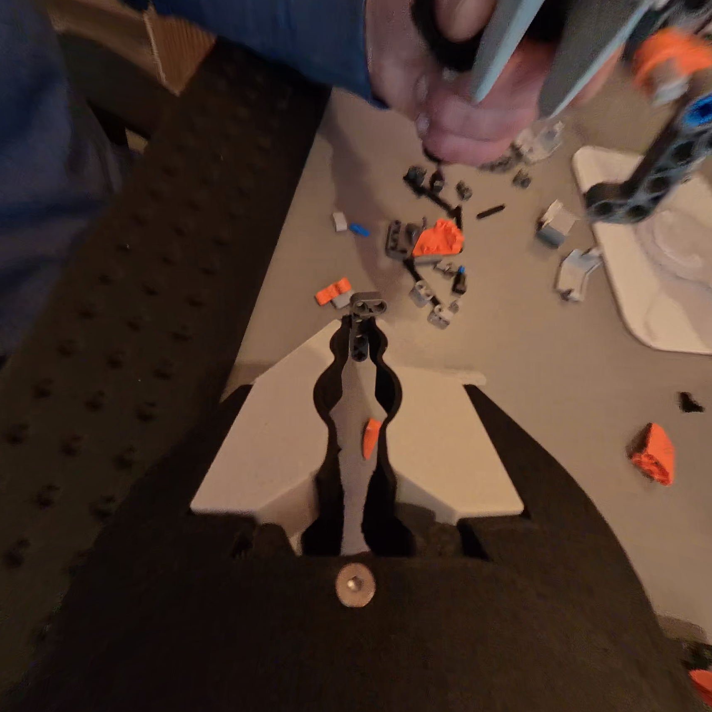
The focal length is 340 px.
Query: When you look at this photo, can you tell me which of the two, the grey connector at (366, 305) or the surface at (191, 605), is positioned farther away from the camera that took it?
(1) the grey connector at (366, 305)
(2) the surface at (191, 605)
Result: 1
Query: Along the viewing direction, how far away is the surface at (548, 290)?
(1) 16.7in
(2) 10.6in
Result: 2
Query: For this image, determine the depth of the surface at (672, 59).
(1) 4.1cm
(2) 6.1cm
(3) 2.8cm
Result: 2
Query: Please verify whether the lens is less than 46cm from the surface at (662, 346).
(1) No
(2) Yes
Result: 2
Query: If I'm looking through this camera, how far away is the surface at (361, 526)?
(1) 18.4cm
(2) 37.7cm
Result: 1
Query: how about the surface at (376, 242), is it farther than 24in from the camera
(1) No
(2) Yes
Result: 1
